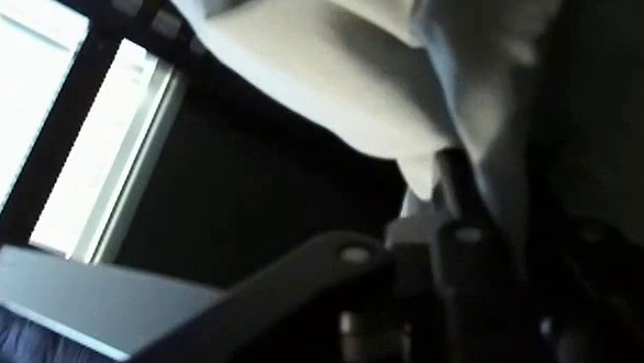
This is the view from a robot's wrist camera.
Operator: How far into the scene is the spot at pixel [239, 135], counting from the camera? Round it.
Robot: Somewhere near 6 feet.
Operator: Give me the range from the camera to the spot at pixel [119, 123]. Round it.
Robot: I'd estimate 6 feet.
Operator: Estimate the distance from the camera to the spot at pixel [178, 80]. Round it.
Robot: The camera is 6 feet from the spot at pixel [178, 80].
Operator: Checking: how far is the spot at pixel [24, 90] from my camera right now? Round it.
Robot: Around 5 feet.
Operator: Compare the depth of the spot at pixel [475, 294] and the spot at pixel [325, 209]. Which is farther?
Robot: The spot at pixel [325, 209] is more distant.
